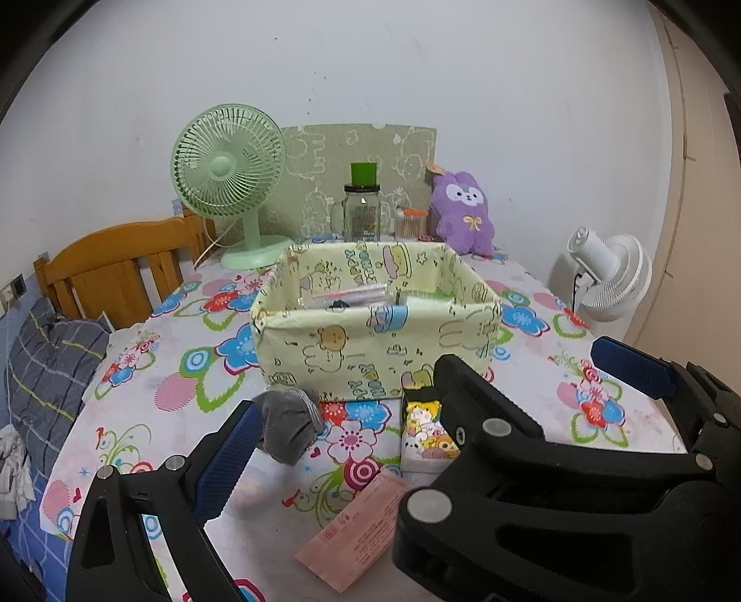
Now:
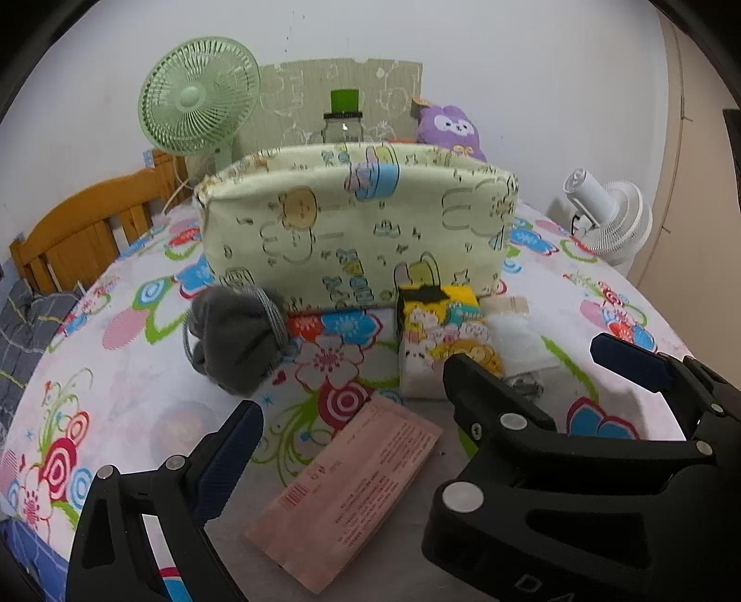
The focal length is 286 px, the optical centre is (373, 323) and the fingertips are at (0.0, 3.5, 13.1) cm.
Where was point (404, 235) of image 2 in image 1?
[409, 354]
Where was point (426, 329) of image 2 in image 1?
[422, 424]
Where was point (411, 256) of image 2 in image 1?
[414, 367]
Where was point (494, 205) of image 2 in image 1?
[481, 328]
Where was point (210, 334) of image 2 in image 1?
[270, 427]
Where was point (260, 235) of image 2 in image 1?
[302, 353]
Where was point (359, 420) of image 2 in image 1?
[372, 486]
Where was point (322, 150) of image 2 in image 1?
[345, 248]
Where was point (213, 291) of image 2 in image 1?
[271, 397]
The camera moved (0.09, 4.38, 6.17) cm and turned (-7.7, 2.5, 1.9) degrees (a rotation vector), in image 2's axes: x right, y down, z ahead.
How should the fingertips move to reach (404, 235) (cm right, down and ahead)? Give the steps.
Match in image 1: (409, 354)
Lens distortion: small
With the camera's turn undone = (409, 354) rotated by (7.7, -2.5, -1.9) degrees = (397, 314)
Parallax in y = 314 - 235 = 79 px
Pixels from centre = 314 - 323 = -9 px
Depth = (focal length * move down - pixels from centre * move ahead) / parallax = (286 * 4.38 - (-9) * 6.17) / 79 = (1252.68 - (-55.53)) / 79 = 1308.21 / 79 = 16.6 cm
Right of the camera ≈ 1.8 cm
Down from the camera ≈ -5.3 cm
From the fingertips = (right, down, depth) - fingertips = (1.8, -5.3, 16.6) - (0.0, 3.5, 13.1) = (1.8, -8.8, 3.5) cm
If I closed now, would that point be between the fingertips? no
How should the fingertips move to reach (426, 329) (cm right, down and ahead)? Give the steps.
Match in image 1: (422, 424)
Lens distortion: too large to triangulate
Depth ≈ 14.9 cm
Right of the camera = (x - centre x) * depth / focal length = (426 - 373) * 14.9 / 286 = 2.8 cm
Down from the camera = (y - centre y) * depth / focal length = (329 - 323) * 14.9 / 286 = 0.3 cm
From the fingertips = (right, down, depth) - fingertips = (2.8, 0.3, 14.9) - (0.0, 3.5, 13.1) = (2.8, -3.2, 1.8) cm
If I closed now, would that point be between the fingertips? no
